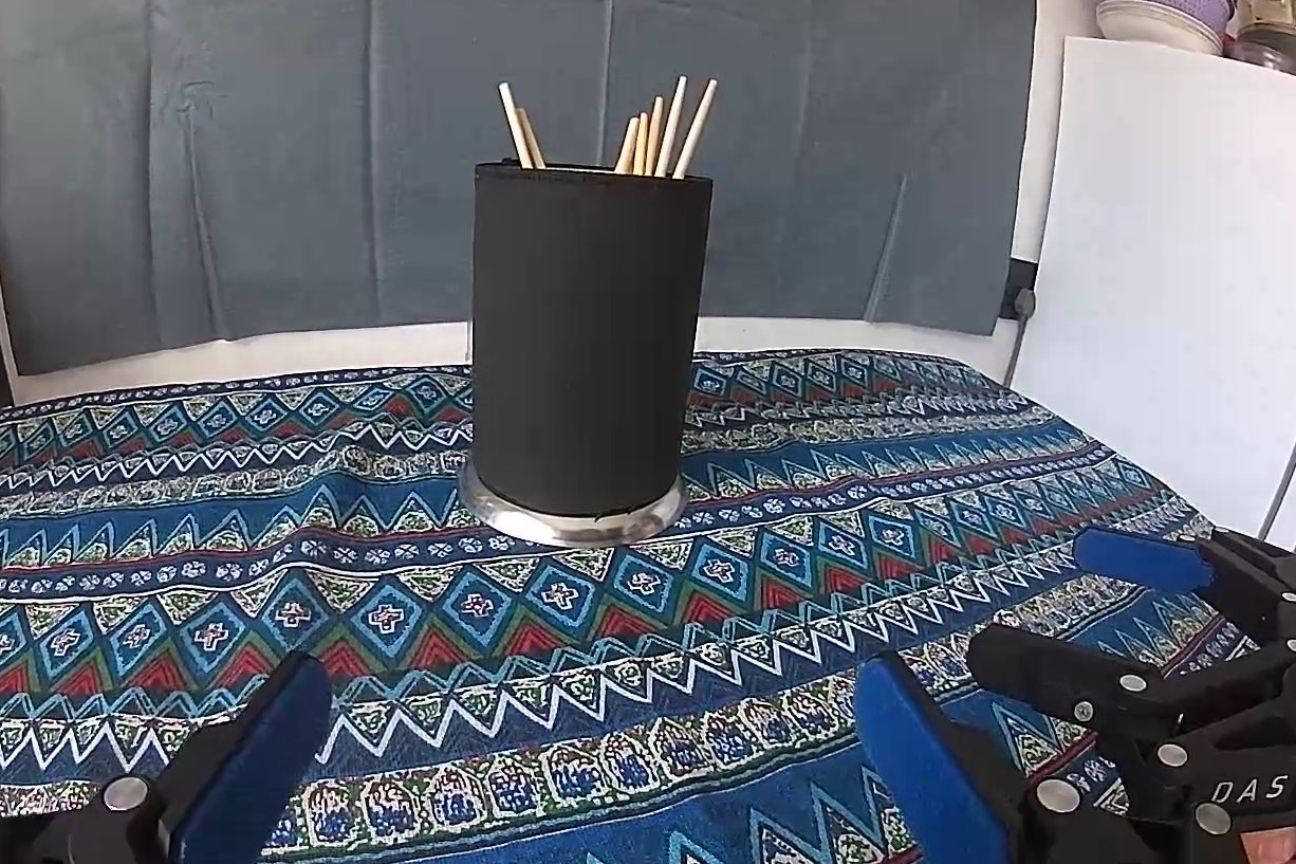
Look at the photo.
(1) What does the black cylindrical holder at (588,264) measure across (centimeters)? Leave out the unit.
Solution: 10.0
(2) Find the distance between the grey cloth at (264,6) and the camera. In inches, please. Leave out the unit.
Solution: 15.1
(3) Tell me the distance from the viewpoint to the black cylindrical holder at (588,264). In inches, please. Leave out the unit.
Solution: 9.8
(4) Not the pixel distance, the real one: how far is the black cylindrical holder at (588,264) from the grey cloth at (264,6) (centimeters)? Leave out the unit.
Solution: 42.6
